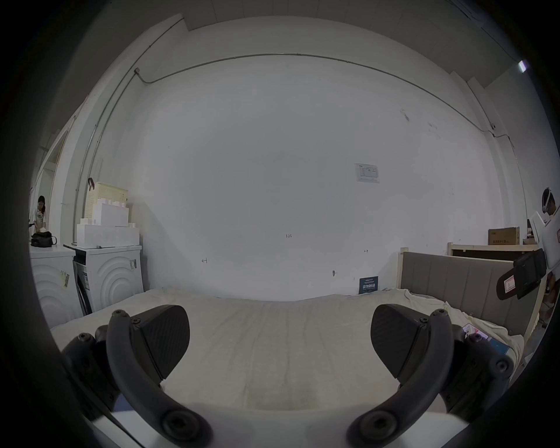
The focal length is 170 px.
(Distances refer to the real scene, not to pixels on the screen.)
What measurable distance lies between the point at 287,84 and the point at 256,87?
1.004 feet

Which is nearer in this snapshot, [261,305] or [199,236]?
[261,305]

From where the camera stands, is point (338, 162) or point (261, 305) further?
point (338, 162)

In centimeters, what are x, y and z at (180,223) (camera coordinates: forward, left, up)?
(118.5, 81.4, 0.8)

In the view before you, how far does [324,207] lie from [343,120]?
0.86 meters

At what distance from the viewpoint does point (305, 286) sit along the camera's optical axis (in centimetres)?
114.7

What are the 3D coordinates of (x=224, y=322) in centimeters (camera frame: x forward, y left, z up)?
(71.8, 28.4, -50.0)

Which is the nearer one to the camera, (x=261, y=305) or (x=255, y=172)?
(x=261, y=305)

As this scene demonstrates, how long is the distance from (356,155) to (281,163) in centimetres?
64.7

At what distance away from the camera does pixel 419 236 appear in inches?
46.11

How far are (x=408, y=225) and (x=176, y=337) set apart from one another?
163.1 cm

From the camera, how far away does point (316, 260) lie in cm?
116.4

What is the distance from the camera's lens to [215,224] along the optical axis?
1183 millimetres

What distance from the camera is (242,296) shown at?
113.9 cm

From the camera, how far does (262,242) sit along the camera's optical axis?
1.17m

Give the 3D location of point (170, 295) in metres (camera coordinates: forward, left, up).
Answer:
(0.954, 0.792, -0.509)

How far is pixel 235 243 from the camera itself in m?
1.17

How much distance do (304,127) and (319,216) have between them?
768 mm

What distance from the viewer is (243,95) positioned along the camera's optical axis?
1.26 meters

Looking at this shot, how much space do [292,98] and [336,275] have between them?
1599mm

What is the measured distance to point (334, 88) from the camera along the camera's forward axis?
1.27m
